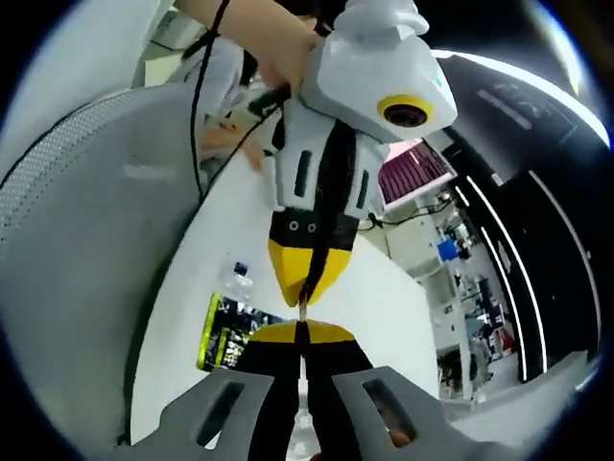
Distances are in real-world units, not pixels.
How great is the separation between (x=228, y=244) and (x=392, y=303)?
60.6 centimetres

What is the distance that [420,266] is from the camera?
2.255 m

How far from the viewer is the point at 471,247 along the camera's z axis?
13.184 ft

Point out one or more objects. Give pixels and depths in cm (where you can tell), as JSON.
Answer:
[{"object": "clear capped bottle", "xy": [233, 283]}, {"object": "green-and-black packet", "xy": [224, 332], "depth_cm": 24.9}]

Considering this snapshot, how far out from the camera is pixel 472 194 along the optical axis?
153.23 inches

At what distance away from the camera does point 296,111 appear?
0.332 ft

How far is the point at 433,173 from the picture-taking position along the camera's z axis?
45.1 cm

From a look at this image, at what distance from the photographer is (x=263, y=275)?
1.163 ft

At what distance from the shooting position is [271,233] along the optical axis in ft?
0.411

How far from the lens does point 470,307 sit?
11.190 ft

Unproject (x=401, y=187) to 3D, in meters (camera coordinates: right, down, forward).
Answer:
(0.275, -0.123, 0.515)

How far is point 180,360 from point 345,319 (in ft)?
1.206

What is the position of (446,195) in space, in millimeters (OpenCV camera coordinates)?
(3719, -943, 4283)

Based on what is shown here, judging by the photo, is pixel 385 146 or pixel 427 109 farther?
pixel 385 146

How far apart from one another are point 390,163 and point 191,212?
1.941 feet

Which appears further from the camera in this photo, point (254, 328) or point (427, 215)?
point (427, 215)

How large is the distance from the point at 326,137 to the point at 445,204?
5013mm

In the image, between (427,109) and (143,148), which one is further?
(143,148)
